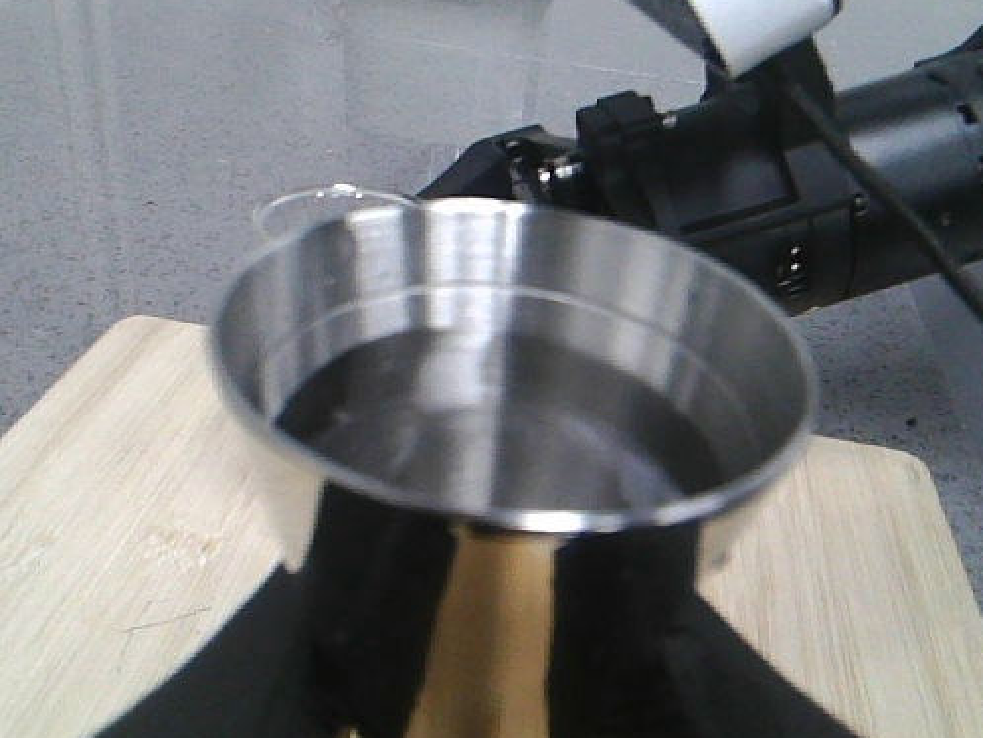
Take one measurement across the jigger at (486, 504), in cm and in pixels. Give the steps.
Real span ~ 3.5 cm
Edge pixels: (275, 525), (779, 475)
Apparent span = sqrt((779 - 275)**2 + (525 - 475)**2) = 506 px
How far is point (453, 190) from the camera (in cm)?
28.0
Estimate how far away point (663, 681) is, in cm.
7.8
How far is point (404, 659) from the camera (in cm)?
7.0
